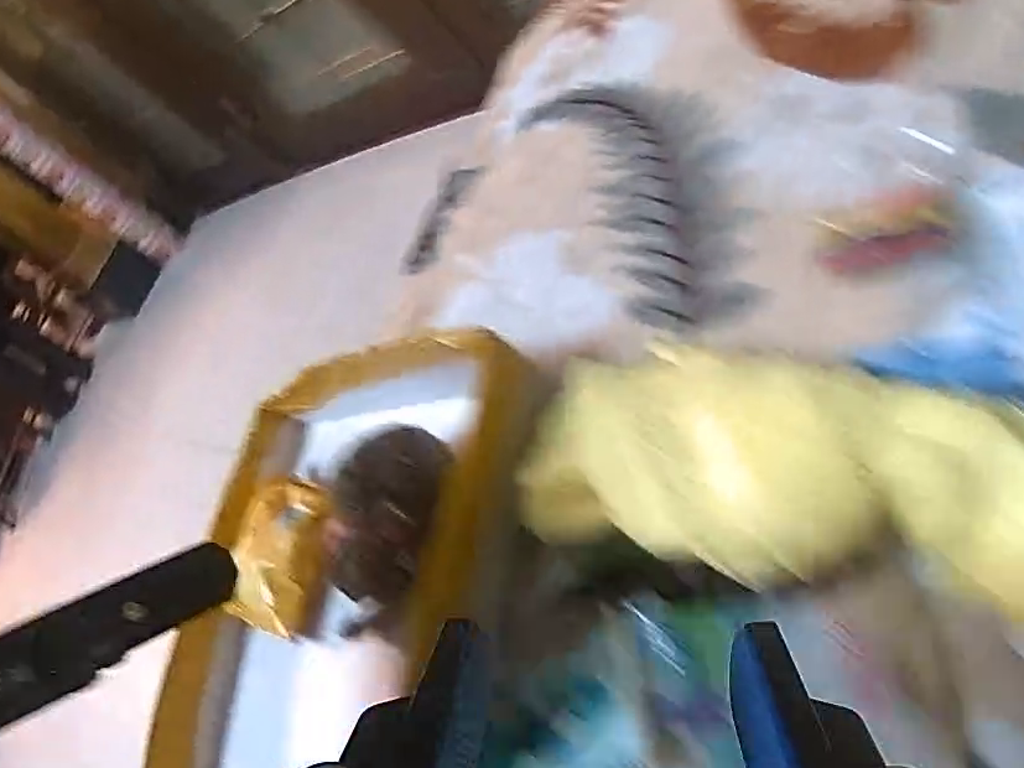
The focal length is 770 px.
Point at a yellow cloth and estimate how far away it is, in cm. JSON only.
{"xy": [802, 482], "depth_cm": 17.5}
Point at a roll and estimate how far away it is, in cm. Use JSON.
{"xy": [388, 507], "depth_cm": 26.6}
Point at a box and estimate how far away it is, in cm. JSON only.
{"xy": [481, 445], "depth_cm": 25.5}
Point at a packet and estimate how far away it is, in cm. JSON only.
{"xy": [282, 562], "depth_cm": 31.8}
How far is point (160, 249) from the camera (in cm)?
222.9
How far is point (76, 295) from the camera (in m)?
2.314
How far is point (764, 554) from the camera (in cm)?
18.6
